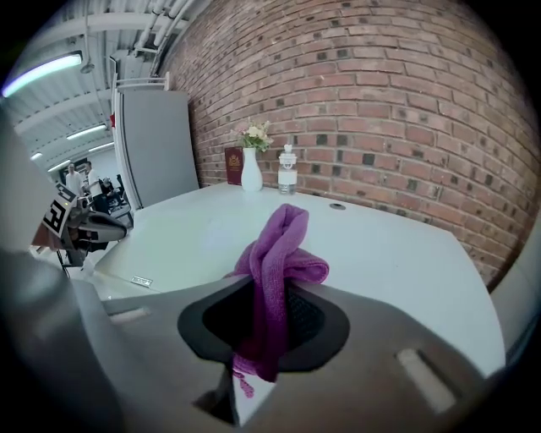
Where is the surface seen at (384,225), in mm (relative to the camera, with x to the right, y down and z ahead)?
(350, 40, 302)

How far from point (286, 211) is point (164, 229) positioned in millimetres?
386

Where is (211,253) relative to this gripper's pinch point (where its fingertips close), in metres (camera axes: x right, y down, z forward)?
(-0.107, 0.032, 0.138)

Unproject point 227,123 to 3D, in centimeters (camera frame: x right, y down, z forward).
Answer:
(-24.3, -54.5, 67.8)

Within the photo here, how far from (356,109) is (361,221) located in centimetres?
38.5

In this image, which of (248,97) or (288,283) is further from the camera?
(248,97)

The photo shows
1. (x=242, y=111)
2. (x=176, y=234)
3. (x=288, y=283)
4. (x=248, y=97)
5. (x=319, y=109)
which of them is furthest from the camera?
(x=242, y=111)

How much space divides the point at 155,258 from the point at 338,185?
2.055 feet

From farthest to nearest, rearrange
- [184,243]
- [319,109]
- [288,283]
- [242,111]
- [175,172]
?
1. [175,172]
2. [242,111]
3. [319,109]
4. [184,243]
5. [288,283]

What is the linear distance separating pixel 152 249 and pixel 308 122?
26.12 inches

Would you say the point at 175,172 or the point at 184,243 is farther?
the point at 175,172

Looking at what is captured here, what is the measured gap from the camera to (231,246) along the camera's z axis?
264 millimetres

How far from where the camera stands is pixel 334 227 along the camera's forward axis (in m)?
0.313

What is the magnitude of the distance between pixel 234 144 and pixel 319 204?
1.983 ft

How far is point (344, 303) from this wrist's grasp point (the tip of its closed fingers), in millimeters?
72

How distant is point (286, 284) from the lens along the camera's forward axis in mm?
83

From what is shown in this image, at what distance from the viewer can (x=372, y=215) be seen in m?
0.360

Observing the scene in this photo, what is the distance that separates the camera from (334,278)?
18.0cm

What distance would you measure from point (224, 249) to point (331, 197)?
0.459m

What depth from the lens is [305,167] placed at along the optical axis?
1.716 feet

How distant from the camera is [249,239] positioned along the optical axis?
28.3 centimetres

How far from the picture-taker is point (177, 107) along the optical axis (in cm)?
68.6

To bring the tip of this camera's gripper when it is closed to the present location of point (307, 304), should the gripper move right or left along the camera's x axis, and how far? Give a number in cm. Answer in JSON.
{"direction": "right", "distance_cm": 3.0}

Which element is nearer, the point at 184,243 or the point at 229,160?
the point at 184,243

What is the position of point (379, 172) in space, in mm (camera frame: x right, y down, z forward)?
(401, -139, 355)

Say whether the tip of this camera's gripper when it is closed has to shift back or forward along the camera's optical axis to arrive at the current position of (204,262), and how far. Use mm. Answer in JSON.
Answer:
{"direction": "forward", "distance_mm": 115}

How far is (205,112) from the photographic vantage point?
0.752 meters
